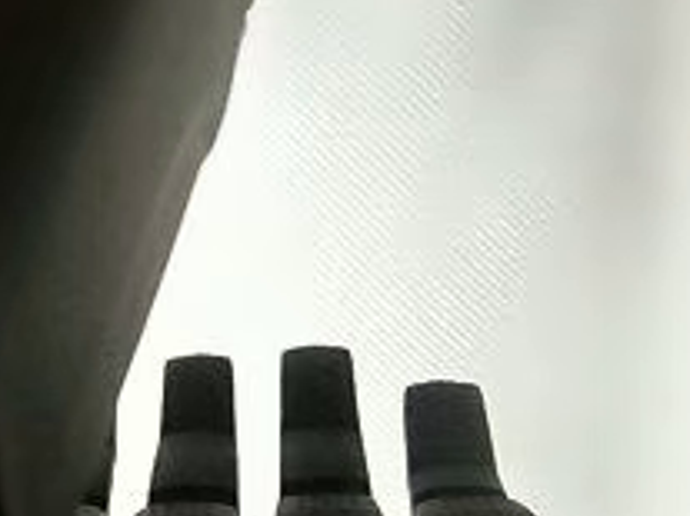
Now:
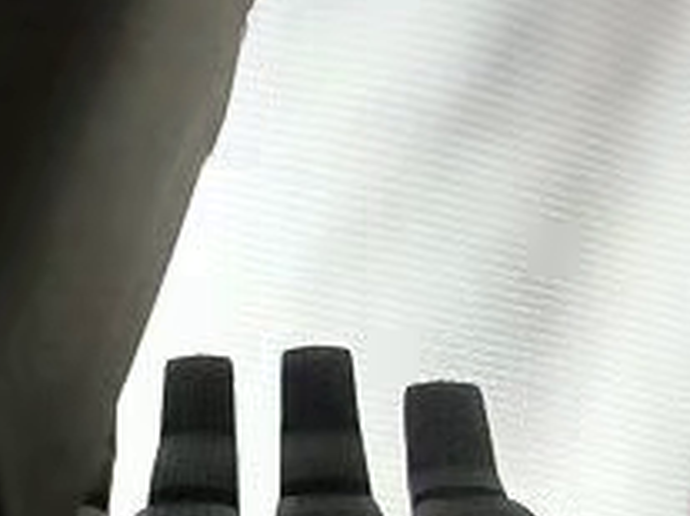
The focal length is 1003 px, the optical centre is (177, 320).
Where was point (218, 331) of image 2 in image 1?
[313, 320]
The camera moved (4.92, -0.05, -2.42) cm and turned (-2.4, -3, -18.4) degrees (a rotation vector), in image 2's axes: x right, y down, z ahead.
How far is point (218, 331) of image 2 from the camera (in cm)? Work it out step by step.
Same point in image 1: (313, 320)
Lens distortion: small
With the camera's turn undone = (313, 320) rotated by (2.4, 3, 18.4) degrees = (366, 330)
Shift in x = 366 - 218 = 148 px
Pixels from centre = 366 - 177 = 189 px
Depth = (focal length × move right - pixels from centre × move ahead) / shift = (1003 × 4.92 - 189 × (-2.42)) / 148 = (4934.76 - (-457.38)) / 148 = 5392.14 / 148 = 36.4 cm
